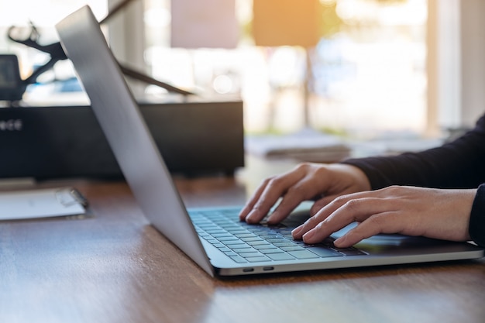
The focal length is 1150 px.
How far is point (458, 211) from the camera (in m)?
0.860
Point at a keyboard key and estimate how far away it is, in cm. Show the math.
Pixel: (303, 254)
Edges: (288, 252), (318, 255)
Apparent span = √((318 - 288)² + (255 - 252)²) = 30 px
Physical span ≈ 2.1 cm
Depth = focal length · physical span / apparent span = 1150 · 2.1 / 30 = 80.5 cm
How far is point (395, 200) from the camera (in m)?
0.860
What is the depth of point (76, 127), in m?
1.327
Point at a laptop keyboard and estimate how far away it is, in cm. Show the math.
Pixel: (259, 239)
Edges: (194, 225), (363, 253)
Apparent span = √((363 - 194)² + (253 - 225)²) = 171 px
Physical span ≈ 13.2 cm
Depth = focal length · physical span / apparent span = 1150 · 13.2 / 171 = 88.8 cm
